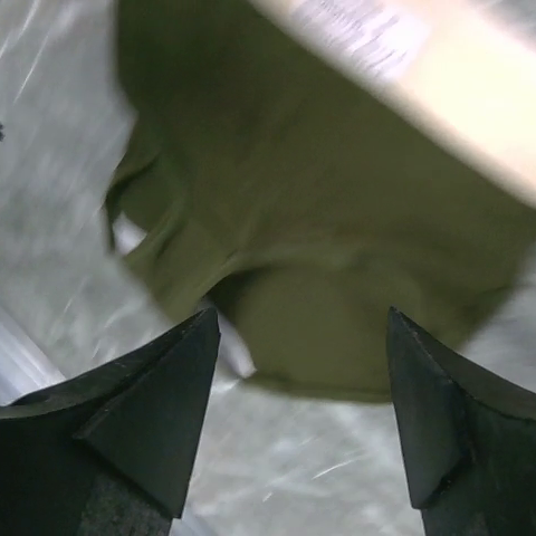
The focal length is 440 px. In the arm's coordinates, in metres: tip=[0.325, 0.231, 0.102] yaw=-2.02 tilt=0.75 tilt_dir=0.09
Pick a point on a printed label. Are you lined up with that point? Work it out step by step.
Printed label: pixel (375, 38)
Spot straight below the gripper: (376, 266)
Gap right in the picture ≈ -0.006 m
Gap up in the picture ≈ 0.107 m
Picture right, in the arm's axes = (cos(yaw), sin(yaw)) = (cos(-2.02), sin(-2.02)) = (-0.434, -0.901)
Picture up, in the arm's axes = (-sin(yaw), cos(yaw)) = (0.901, -0.434)
Move = gap right * picture right + gap up * picture up = -0.006 * (-0.434, -0.901) + 0.107 * (0.901, -0.434) = (0.099, -0.041) m
New position = tip + move = (0.325, 0.231) + (0.099, -0.041) = (0.424, 0.190) m
Length of the move = sqrt(0.099^2 + (-0.041)^2) = 0.107 m
Lined up (within 0.02 m)? 0.107 >= 0.02, so no
